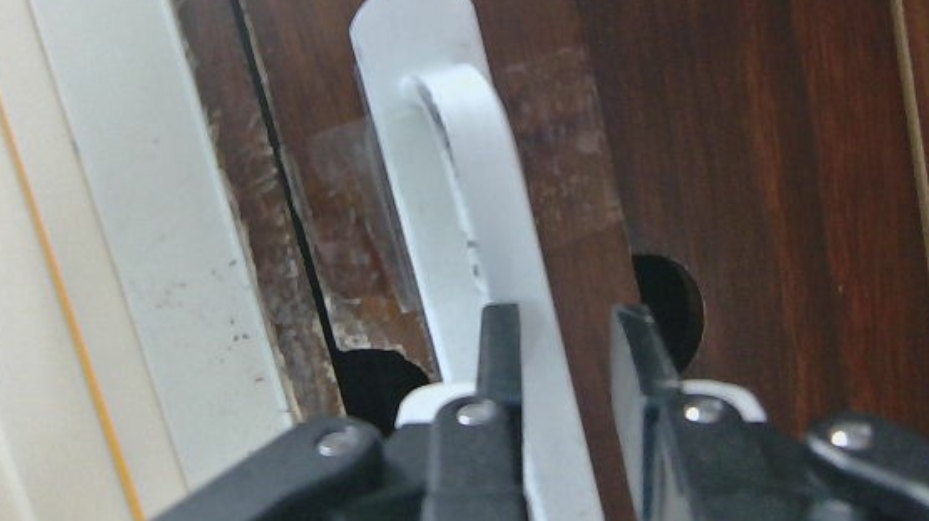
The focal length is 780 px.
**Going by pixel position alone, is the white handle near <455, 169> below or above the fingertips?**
Above

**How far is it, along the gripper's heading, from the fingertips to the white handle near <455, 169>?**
0.2 in

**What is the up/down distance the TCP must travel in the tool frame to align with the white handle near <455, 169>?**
Up: 1.3 in

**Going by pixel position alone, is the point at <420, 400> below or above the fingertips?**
Below

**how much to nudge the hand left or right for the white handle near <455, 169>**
Left: 0.9 in

